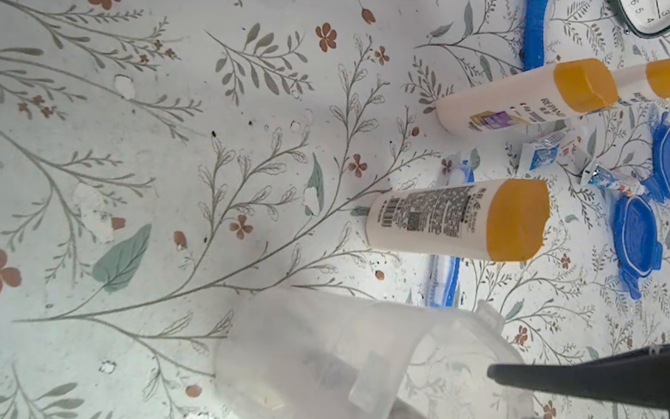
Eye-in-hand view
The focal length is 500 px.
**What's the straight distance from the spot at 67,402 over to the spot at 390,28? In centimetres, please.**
26.2 centimetres

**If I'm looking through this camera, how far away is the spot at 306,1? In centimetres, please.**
29.4 centimetres

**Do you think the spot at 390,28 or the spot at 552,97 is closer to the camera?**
The spot at 552,97

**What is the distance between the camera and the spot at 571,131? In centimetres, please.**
43.7 centimetres

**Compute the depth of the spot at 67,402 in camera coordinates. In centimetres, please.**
23.4 centimetres

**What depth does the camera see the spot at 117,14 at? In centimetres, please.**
24.2 centimetres

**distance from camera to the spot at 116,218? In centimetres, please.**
24.3 centimetres

